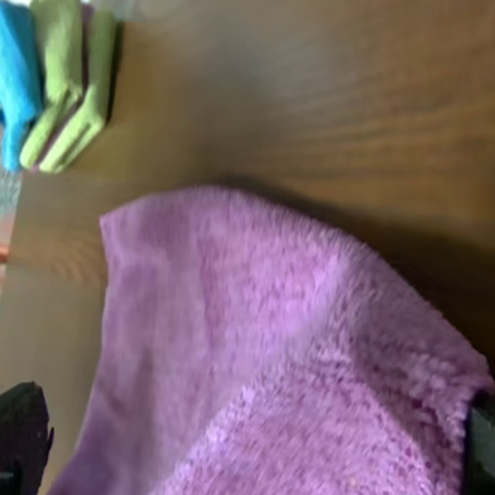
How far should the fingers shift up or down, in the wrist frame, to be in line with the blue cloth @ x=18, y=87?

up 16 millimeters

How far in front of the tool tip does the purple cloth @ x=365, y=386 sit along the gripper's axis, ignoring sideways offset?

17 millimeters

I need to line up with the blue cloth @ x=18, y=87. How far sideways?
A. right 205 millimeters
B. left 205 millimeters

B.

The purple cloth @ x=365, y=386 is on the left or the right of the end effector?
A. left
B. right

B.

